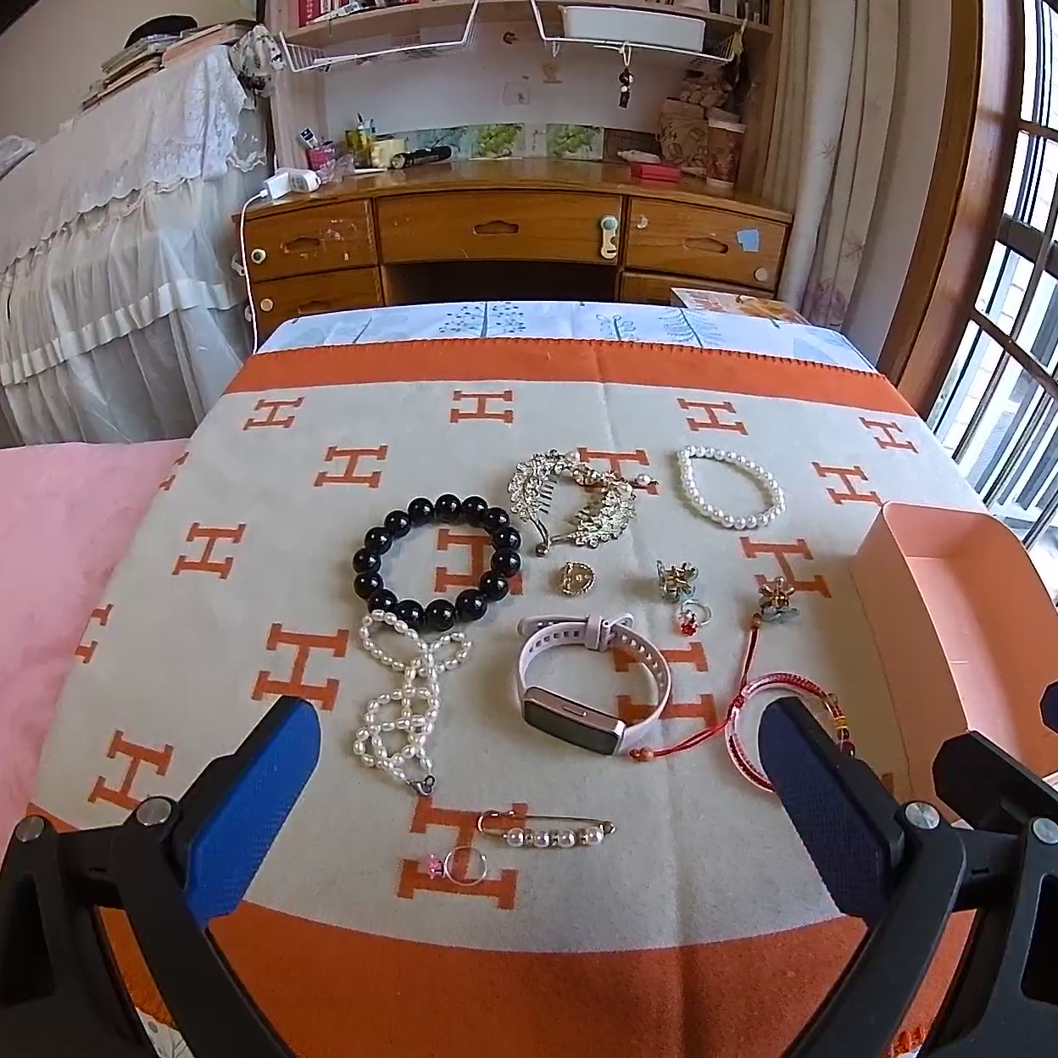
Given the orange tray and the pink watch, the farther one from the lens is the orange tray.
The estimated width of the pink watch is 2.7 inches.
